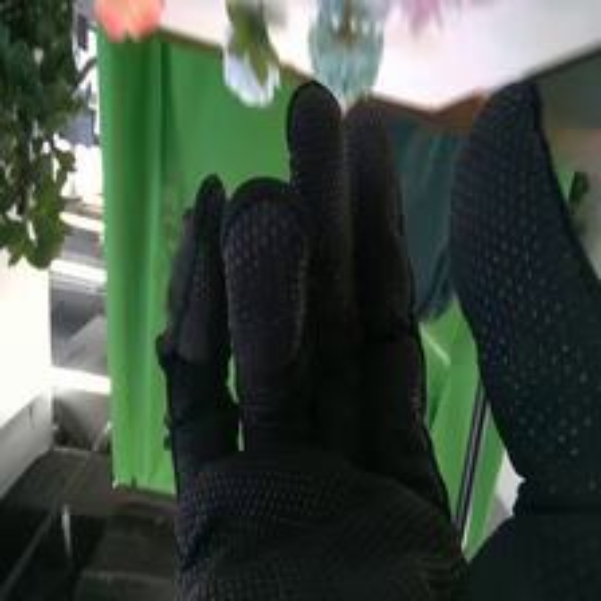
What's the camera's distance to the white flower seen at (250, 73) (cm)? It's about 22.0 cm away.
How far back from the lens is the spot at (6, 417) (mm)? That's 2190 mm.
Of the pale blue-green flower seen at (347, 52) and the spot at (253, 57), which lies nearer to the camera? That would be the pale blue-green flower seen at (347, 52).
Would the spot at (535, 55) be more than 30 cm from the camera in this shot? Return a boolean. false
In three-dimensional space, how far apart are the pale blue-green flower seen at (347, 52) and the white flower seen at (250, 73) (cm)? Straight line: 7.7 cm.
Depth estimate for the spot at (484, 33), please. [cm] Approximately 16.0 cm.
